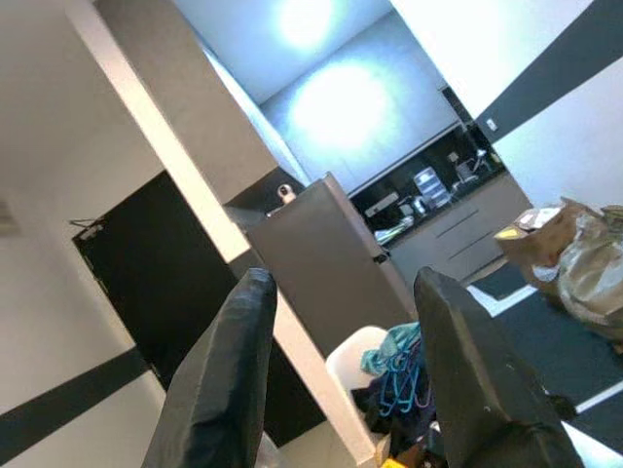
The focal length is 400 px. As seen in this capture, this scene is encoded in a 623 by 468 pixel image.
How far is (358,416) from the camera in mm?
1174

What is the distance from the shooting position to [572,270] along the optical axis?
1.569 m

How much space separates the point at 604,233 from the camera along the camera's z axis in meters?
1.619

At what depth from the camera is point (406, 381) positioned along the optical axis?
1118mm

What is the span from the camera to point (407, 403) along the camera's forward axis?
1.066 m

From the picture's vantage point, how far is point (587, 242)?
1621 mm
